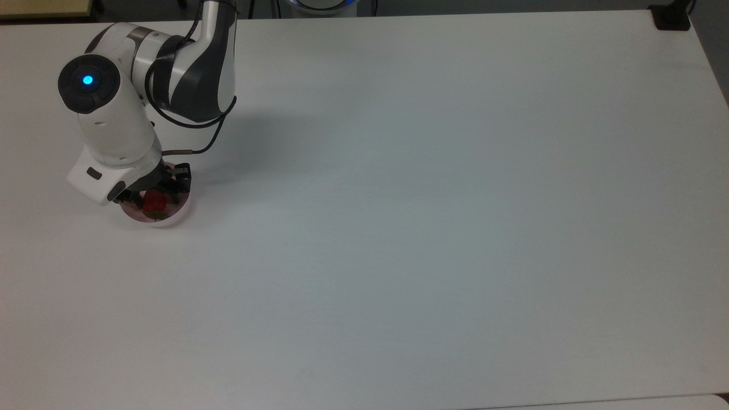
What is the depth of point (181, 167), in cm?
82.5
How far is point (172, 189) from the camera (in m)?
0.854
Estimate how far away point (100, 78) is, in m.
0.577
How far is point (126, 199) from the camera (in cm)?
84.9
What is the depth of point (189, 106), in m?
0.656
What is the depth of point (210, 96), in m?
0.651
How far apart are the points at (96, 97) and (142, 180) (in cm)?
19.5
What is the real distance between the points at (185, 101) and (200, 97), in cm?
2.2
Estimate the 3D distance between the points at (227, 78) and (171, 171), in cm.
23.0
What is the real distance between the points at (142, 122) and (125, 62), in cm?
7.3
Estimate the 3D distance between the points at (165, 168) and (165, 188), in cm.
5.1
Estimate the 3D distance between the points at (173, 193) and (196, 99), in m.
0.267
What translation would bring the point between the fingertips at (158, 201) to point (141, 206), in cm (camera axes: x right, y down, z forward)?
-2.2, 0.9, -1.9
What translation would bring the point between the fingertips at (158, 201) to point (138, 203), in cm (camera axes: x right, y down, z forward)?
-2.1, 0.4, -3.3
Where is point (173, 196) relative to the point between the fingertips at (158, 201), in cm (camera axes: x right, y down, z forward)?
3.7, -0.8, -2.6
